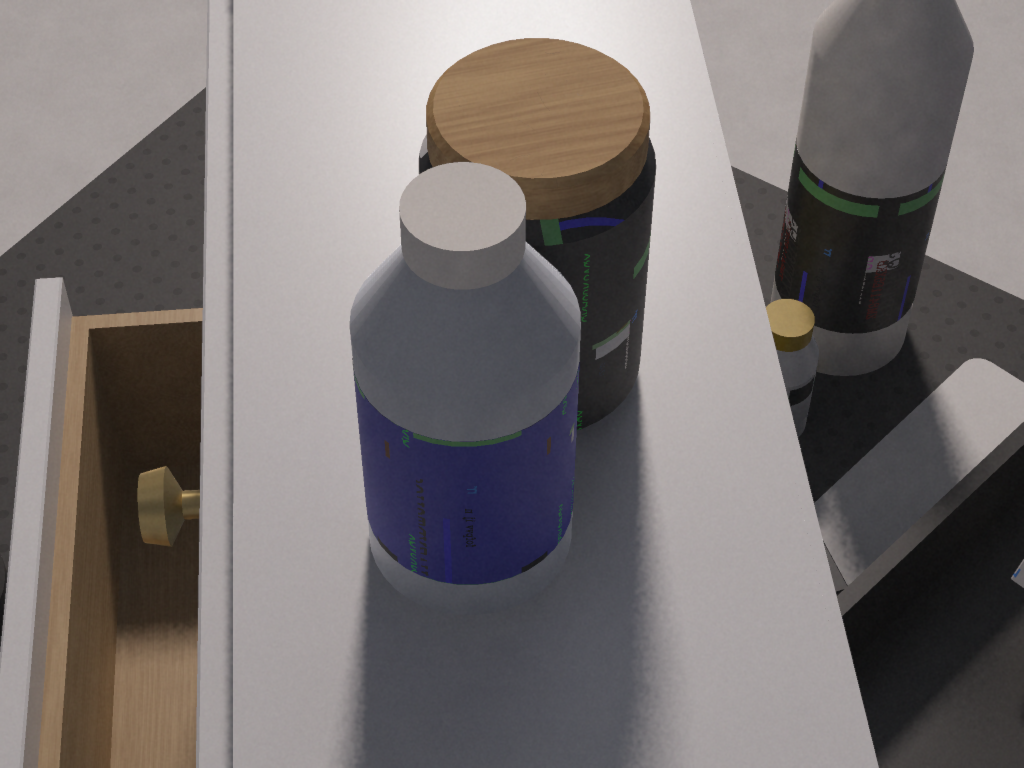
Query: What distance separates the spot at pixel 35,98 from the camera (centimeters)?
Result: ~262.0 cm
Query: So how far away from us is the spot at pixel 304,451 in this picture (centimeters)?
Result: ~56.4 cm
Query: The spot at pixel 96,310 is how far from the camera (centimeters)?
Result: ~122.4 cm
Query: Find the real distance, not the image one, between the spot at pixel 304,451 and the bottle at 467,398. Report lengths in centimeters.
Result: ~12.0 cm
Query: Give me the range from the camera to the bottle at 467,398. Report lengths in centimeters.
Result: ~45.7 cm
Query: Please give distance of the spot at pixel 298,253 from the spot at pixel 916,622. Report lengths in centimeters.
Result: ~56.5 cm
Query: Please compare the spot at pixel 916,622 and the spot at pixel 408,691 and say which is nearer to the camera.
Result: the spot at pixel 408,691
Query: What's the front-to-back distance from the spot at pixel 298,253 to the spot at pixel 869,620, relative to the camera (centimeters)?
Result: ~40.7 cm
